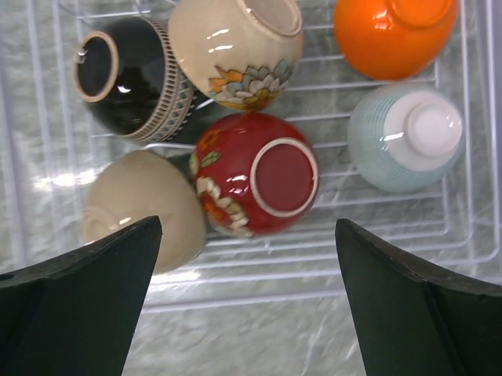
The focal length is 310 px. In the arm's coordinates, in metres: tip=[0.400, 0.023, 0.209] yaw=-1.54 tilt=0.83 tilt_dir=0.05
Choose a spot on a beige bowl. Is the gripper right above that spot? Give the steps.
Beige bowl: at (140, 186)
Where the gripper would land: (253, 206)
Error right in the picture ≈ -0.086 m
Error up in the picture ≈ 0.015 m
Picture right, in the arm's axes = (cos(yaw), sin(yaw)) = (cos(-1.54), sin(-1.54)) = (0.031, -1.000)
Picture up, in the arm's axes = (-sin(yaw), cos(yaw)) = (1.000, 0.031)
Move = error right × picture right + error up × picture up = -0.086 × (0.031, -1.000) + 0.015 × (1.000, 0.031) = (0.012, 0.086) m
Target = tip + move = (0.400, 0.023) + (0.012, 0.086) = (0.412, 0.109) m
Length of the move = √(0.012² + 0.086²) = 0.087 m
Lined up (within 0.02 m)? 0.087 ≥ 0.02, so no
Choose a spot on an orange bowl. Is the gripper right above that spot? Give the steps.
Orange bowl: at (389, 39)
Where the gripper would land: (253, 206)
Error right in the picture ≈ 0.118 m
Error up in the picture ≈ 0.142 m
Picture right, in the arm's axes = (cos(yaw), sin(yaw)) = (cos(-1.54), sin(-1.54)) = (0.031, -1.000)
Picture up, in the arm's axes = (-sin(yaw), cos(yaw)) = (1.000, 0.031)
Move = error right × picture right + error up × picture up = 0.118 × (0.031, -1.000) + 0.142 × (1.000, 0.031) = (0.146, -0.114) m
Target = tip + move = (0.400, 0.023) + (0.146, -0.114) = (0.546, -0.091) m
Length of the move = √(0.146² + (-0.114)²) = 0.185 m
Lined up (within 0.02 m)? 0.185 ≥ 0.02, so no
